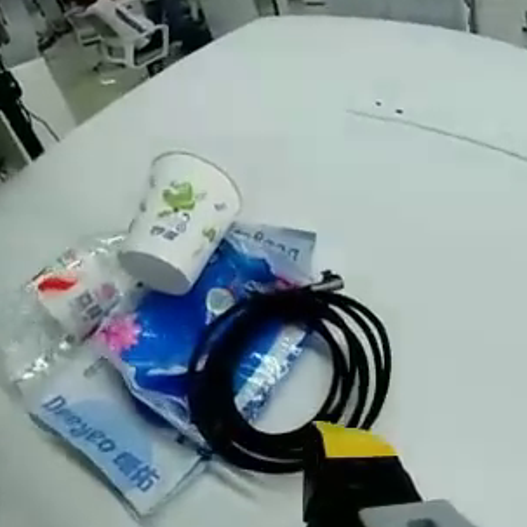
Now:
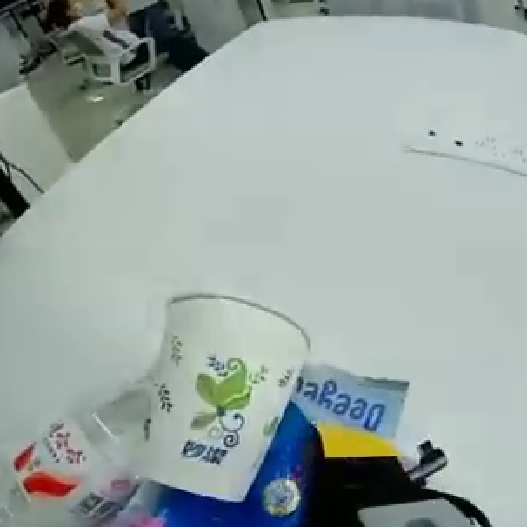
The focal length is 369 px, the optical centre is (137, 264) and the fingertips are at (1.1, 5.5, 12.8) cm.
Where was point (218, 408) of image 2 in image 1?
[173, 208]
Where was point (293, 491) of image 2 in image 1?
[228, 298]
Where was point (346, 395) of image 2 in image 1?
[270, 241]
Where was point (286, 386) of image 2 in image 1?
[220, 213]
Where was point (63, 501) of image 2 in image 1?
[65, 295]
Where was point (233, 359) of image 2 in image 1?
[185, 182]
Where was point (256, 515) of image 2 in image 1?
[200, 308]
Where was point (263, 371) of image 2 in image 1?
[203, 194]
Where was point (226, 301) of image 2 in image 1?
[186, 156]
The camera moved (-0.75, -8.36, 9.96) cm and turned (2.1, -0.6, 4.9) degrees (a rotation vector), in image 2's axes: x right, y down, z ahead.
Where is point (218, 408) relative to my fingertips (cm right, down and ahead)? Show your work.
In image 1: (173, 208)
Lens distortion: large, but it mostly cancels out here
Without the rotation = (173, 208) rotated by (-2.1, 0.6, -4.9) degrees = (172, 219)
Parallax in y = 219 - 408 = -189 px
Pixels from centre = 219 - 264 = -45 px
Depth = (focal length × move down - pixels from centre × move ahead) / parallax = (369 × (-8.36) - (-45) × 9.96) / (-189) = (-3084.84 - (-448.2)) / (-189) = -2636.64 / (-189) = 14.0 cm
Right of the camera ≈ 3.3 cm
Down from the camera ≈ 5.8 cm
From the fingertips = (right, down, depth) - fingertips = (3.3, 5.8, 14.0) - (1.1, 5.5, 12.8) = (2.2, 0.3, 1.2) cm
Is that point where the fingertips would close? maybe
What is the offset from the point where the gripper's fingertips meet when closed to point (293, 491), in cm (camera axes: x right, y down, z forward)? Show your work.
In image 1: (228, 298)
Lens distortion: too large to triangulate
Estimated depth ≈ 13.6 cm
Right of the camera ≈ 7.2 cm
Down from the camera ≈ 10.5 cm
From the fingertips = (right, down, depth) - fingertips = (7.2, 10.5, 13.6) - (1.1, 5.5, 12.8) = (6.1, 5.0, 0.8) cm
Is that point where the fingertips would close? no
